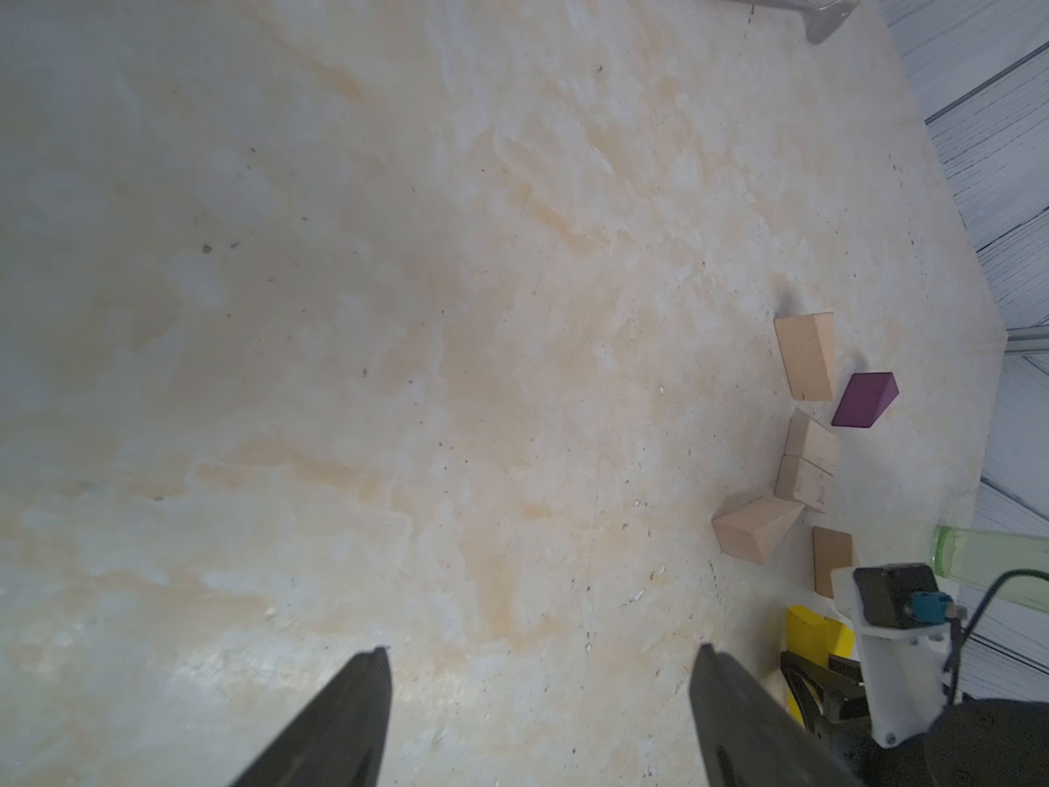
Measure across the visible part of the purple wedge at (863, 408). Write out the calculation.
True span ≈ 5.3 cm
Edge pixels: (855, 428), (880, 372)
Span in the image = √((880 − 855)² + (428 − 372)²) = 61 px
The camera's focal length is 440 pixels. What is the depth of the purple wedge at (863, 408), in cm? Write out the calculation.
Depth = focal length × true span / span in the image = 440 × 5.3 / 61 = 38.2 cm
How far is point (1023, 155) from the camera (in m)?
0.472
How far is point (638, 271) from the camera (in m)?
0.245
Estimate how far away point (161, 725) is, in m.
0.141
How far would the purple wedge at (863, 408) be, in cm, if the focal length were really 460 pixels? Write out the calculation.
Depth = focal length × true span / span in the image = 460 × 5.3 / 61 = 40.0 cm
